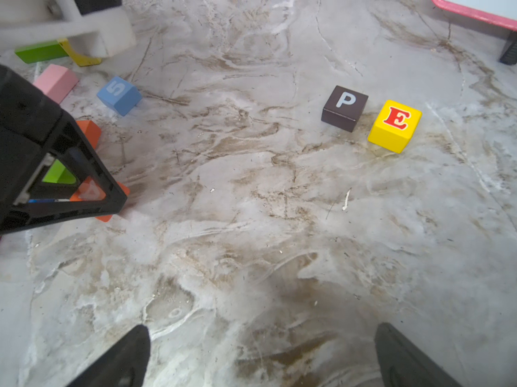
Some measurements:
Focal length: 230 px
**Question:** If the yellow block at (395, 125) had been mistakenly moved to exactly where the long green block at (42, 52) is, which way would it need to go back in the image, left or right?
**Answer:** right

**Question:** Suppose the long green block at (42, 52) and the yellow block at (395, 125) swapped spots. In the image, which side of the yellow block at (395, 125) would the long green block at (42, 52) then be on: right or left?
**Answer:** right

**Question:** When painting this scene from back to front, would the long green block at (42, 52) be painted after the yellow block at (395, 125)?
**Answer:** no

